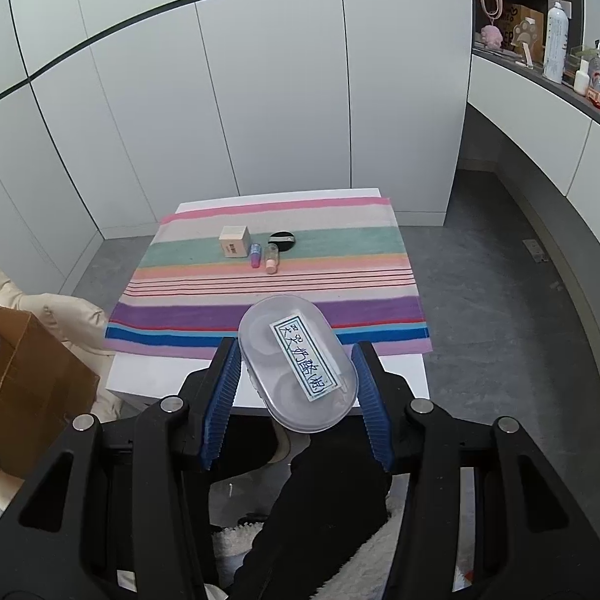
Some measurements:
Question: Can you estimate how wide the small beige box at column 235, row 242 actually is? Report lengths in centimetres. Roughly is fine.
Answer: 6

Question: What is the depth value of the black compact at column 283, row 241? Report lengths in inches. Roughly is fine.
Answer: 25

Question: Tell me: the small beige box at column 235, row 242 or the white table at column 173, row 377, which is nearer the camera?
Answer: white table

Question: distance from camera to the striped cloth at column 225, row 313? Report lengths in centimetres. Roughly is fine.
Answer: 54

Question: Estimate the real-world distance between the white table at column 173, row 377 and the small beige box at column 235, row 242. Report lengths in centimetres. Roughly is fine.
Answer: 28

